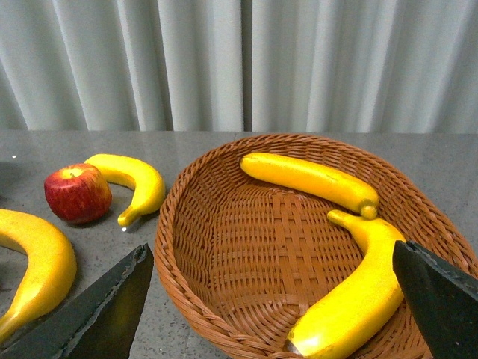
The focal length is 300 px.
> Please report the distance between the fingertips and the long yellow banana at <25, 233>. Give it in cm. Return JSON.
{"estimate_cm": 30.9}
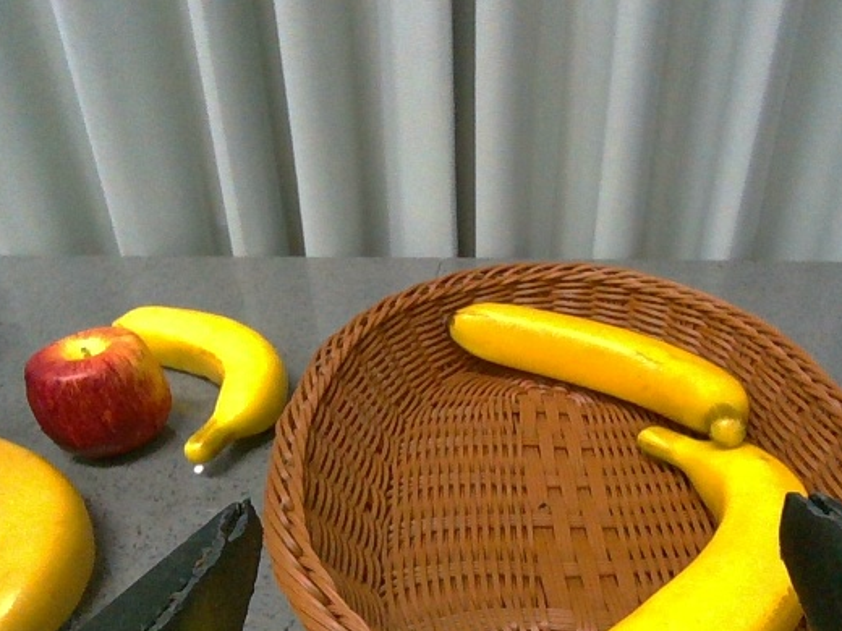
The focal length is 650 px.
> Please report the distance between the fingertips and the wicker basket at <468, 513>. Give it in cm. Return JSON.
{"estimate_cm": 22.0}
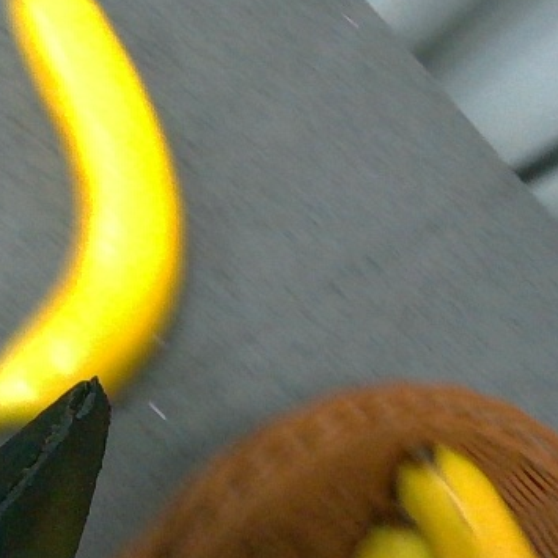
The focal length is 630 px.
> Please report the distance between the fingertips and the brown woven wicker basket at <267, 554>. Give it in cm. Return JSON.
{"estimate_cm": 16.0}
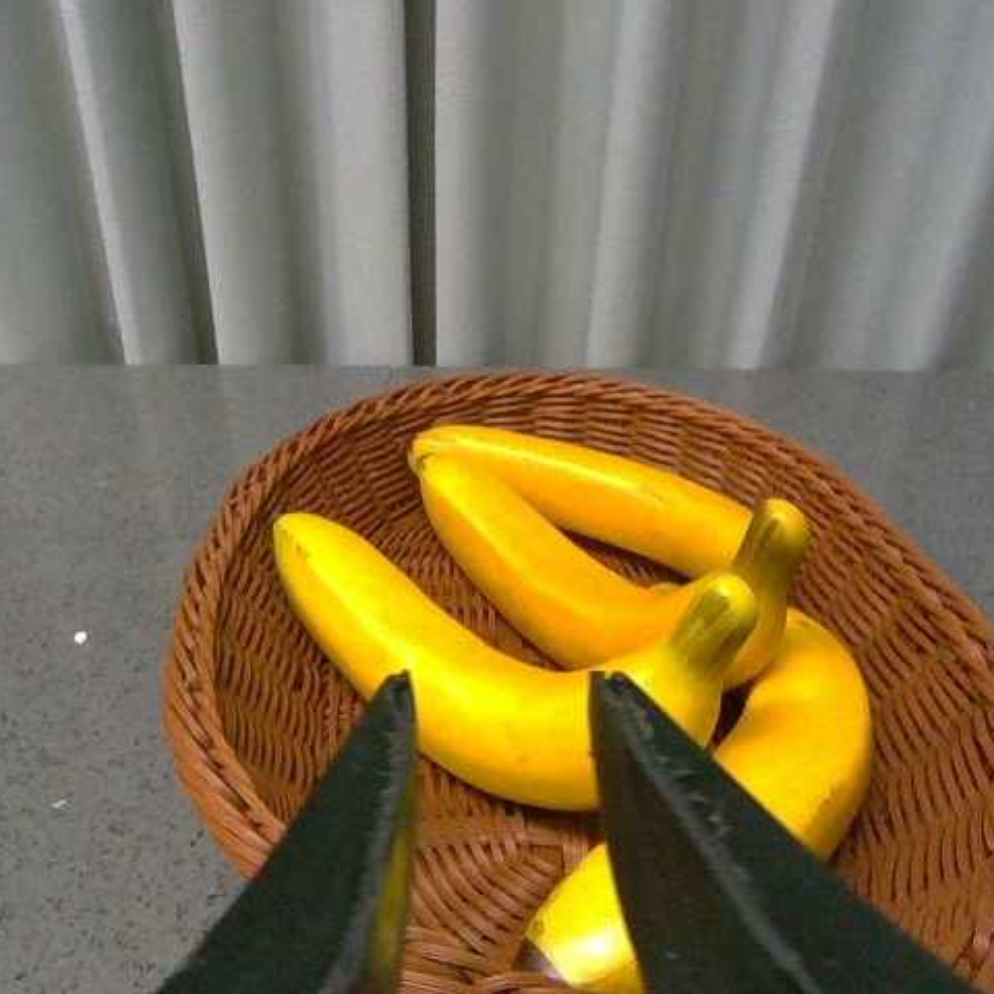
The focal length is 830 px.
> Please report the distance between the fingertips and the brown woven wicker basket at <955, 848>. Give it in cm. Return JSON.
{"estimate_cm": 19.4}
